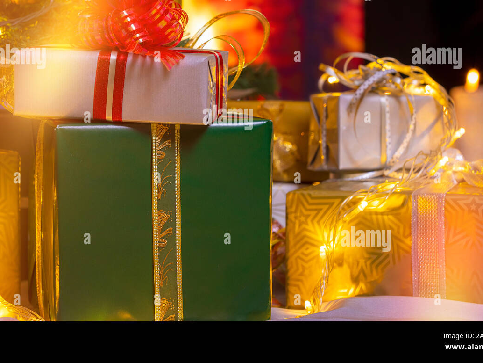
Prompt: I want to know how far the green gift box at column 152, row 221 is from the camera.
Response: approx. 82.6 cm

Prompt: Estimate depth: the gold patterned ribbon on green box at column 166, row 222.
Response: approx. 82.8 cm

Prompt: Depth of the white gift box with pink ribbon at column 123, row 86 from the viewer?
Response: approx. 80.9 cm

